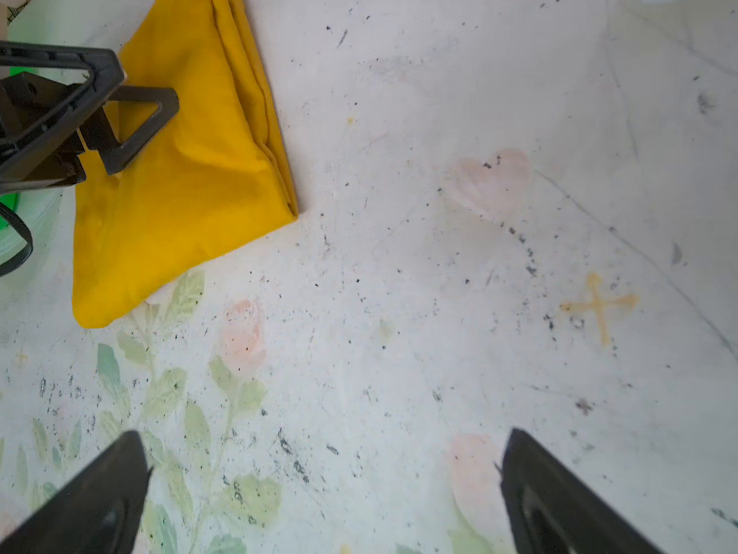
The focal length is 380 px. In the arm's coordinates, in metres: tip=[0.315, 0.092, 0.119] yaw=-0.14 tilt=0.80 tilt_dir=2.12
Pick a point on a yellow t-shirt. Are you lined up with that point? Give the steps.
Yellow t-shirt: at (185, 157)
Going straight down, the gripper lands at: (441, 366)
Gap right in the image ~ -0.173 m
Gap up in the image ~ 0.124 m
Image right, in the arm's axes = (cos(yaw), sin(yaw)) = (cos(-0.14), sin(-0.14)) = (0.990, -0.140)
Image up, in the arm's axes = (-sin(yaw), cos(yaw)) = (0.140, 0.990)
Move = gap right * image right + gap up * image up = -0.173 * (0.990, -0.140) + 0.124 * (0.140, 0.990) = (-0.154, 0.147) m
New position = tip + move = (0.315, 0.092) + (-0.154, 0.147) = (0.161, 0.239) m
Length of the move = sqrt((-0.154)**2 + 0.147**2) = 0.213 m
Lined up (within 0.02 m)? 0.213 >= 0.02, so no
